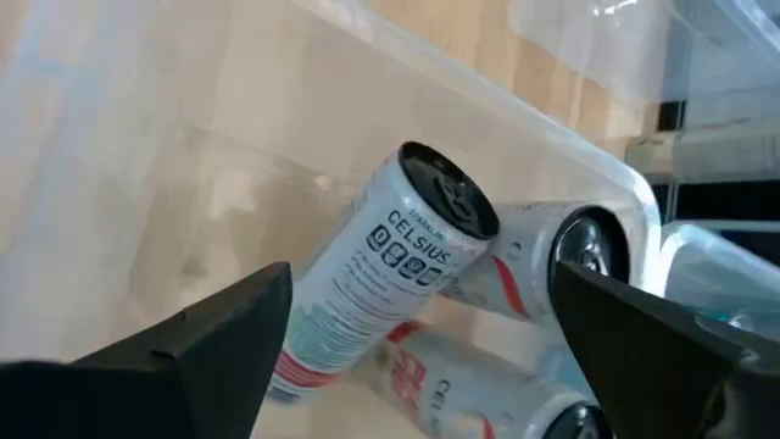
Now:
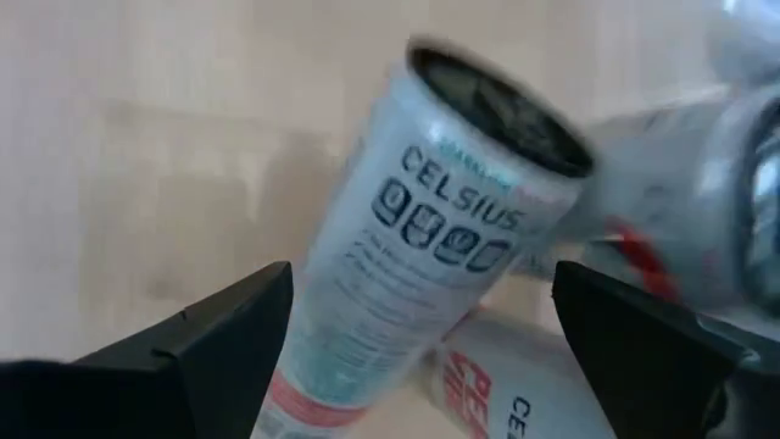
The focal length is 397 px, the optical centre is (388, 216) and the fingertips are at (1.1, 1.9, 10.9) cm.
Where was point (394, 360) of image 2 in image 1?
[361, 339]
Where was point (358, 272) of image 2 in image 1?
[350, 276]
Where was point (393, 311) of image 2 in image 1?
[368, 304]
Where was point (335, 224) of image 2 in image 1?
[339, 245]
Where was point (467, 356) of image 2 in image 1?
[411, 354]
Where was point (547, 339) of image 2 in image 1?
[470, 349]
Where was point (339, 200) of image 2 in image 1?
[344, 230]
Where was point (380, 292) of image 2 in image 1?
[362, 290]
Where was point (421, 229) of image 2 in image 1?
[393, 256]
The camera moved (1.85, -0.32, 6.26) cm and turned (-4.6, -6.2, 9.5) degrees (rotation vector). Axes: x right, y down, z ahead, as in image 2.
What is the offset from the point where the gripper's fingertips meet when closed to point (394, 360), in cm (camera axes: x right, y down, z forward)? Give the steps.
Match in image 1: (361, 339)
Lens distortion: small
With the camera's turn undone = (361, 339) rotated by (4.6, 6.2, -9.5) degrees = (422, 304)
Disparity in y = 304 - 360 = -56 px
Pixels from centre = 304 - 216 = 88 px
Depth = (focal length × move down - pixels from centre × move ahead) / disparity = (397 × (-0.32) - 88 × 6.26) / (-56) = (-127.04 - 550.88) / (-56) = -677.92 / (-56) = 12.1 cm
Right of the camera = (x - centre x) × depth / focal length = (394 - 388) × 12.1 / 397 = 0.2 cm
Down from the camera = (y - centre y) × depth / focal length = (360 - 216) × 12.1 / 397 = 4.4 cm
From the fingertips = (right, down, depth) - fingertips = (0.2, 4.4, 12.1) - (1.1, 1.9, 10.9) = (-0.9, 2.5, 1.2) cm
If I closed now, would that point be between the fingertips? no
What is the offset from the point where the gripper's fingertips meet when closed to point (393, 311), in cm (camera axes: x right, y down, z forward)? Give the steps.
Match in image 1: (368, 304)
Lens distortion: small
With the camera's turn undone = (368, 304) rotated by (4.6, 6.2, -9.5) degrees = (423, 270)
Disparity in y = 270 - 311 = -41 px
Pixels from centre = 270 - 216 = 54 px
Depth = (focal length × move down - pixels from centre × move ahead) / disparity = (397 × (-0.32) - 54 × 6.26) / (-41) = (-127.04 - 338.04) / (-41) = -465.08 / (-41) = 11.3 cm
Right of the camera = (x - centre x) × depth / focal length = (393 - 388) × 11.3 / 397 = 0.1 cm
Down from the camera = (y - centre y) × depth / focal length = (311 - 216) × 11.3 / 397 = 2.7 cm
From the fingertips = (right, down, depth) - fingertips = (0.1, 2.7, 11.3) - (1.1, 1.9, 10.9) = (-1.0, 0.8, 0.4) cm
If I closed now, would that point be between the fingertips? yes
